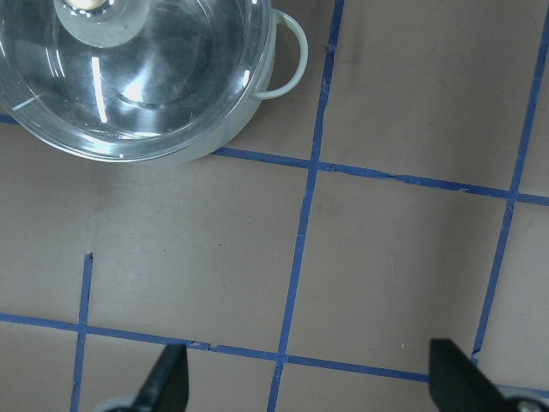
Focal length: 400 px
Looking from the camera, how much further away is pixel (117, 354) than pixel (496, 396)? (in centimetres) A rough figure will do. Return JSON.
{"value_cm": 38}
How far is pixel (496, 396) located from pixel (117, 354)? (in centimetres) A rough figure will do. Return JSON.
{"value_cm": 48}
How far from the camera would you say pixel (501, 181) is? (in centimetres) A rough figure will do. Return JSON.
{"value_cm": 46}
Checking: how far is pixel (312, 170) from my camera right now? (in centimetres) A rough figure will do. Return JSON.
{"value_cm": 46}
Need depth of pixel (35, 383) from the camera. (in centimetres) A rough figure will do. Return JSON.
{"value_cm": 50}
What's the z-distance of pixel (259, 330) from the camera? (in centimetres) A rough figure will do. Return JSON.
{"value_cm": 49}
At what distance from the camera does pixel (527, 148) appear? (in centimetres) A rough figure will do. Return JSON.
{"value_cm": 46}
